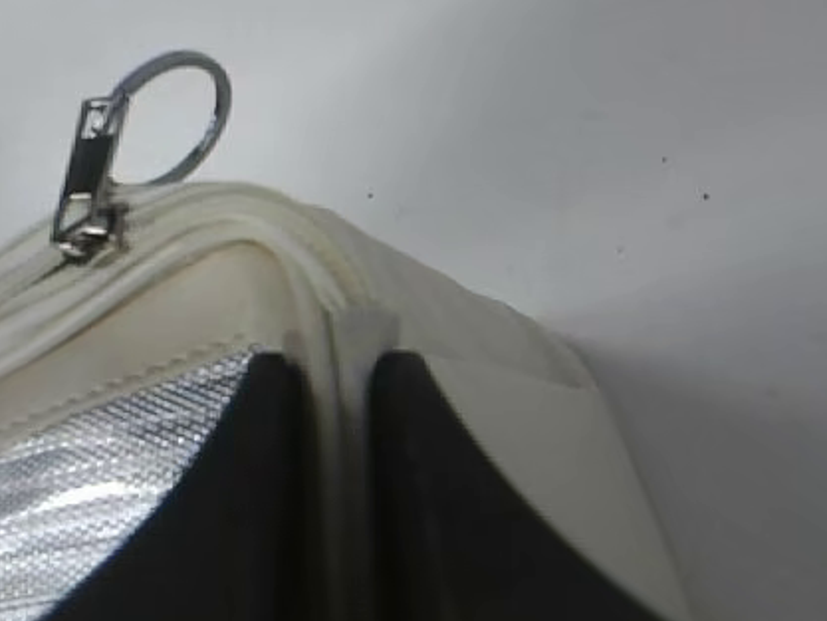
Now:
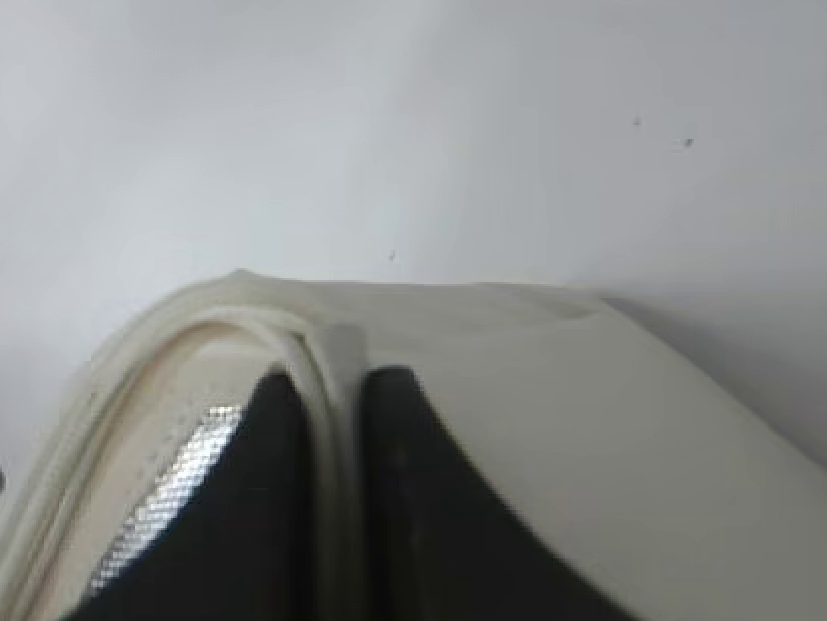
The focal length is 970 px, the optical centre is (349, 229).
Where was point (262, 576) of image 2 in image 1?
on the gripper
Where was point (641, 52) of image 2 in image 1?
[696, 119]
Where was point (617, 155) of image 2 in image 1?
[634, 204]
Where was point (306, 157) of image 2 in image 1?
[320, 79]
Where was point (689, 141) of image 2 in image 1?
[707, 219]
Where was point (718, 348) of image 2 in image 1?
[657, 414]
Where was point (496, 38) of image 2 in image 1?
[561, 47]
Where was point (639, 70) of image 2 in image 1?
[688, 134]
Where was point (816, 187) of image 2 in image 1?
[808, 307]
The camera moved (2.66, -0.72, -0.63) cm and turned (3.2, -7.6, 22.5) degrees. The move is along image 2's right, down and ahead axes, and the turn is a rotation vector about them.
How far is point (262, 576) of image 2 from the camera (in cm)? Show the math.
Match in image 1: it moves with the camera, so can't triangulate
Depth ≈ 7.4 cm
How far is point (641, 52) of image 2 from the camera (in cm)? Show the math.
Match in image 1: (696, 119)
Lens distortion: small
With the camera's turn undone = (696, 119) rotated by (-3.2, 7.6, -22.5) degrees = (779, 12)
Parallax in x = 779 - 641 = 138 px
Pixels from centre = 779 - 349 = 430 px
Depth = (focal length × move right - pixels from centre × move ahead) / parallax = (970 × 2.66 - 430 × (-0.63)) / 138 = (2580.2 - (-270.9)) / 138 = 2851.1 / 138 = 20.7 cm
